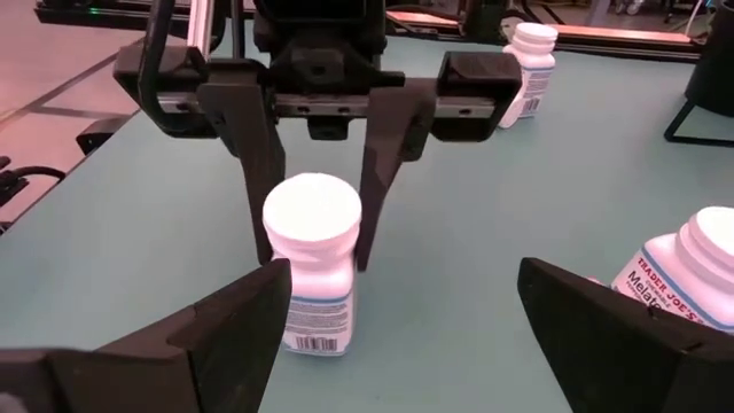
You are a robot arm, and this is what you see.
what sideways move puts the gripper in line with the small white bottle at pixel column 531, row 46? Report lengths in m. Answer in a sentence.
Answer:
Lining my fingers up with the small white bottle at pixel column 531, row 46 takes a sideways move of 0.142 metres to the right.
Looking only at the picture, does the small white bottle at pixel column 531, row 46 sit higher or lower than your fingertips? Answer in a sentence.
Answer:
In the picture, the small white bottle at pixel column 531, row 46 appears higher than the fingertips.
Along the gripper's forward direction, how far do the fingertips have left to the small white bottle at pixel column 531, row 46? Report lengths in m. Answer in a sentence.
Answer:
In the gripper's forward direction, the gap from the tips to the small white bottle at pixel column 531, row 46 measures 0.283 metres.
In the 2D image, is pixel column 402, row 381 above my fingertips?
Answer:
No.
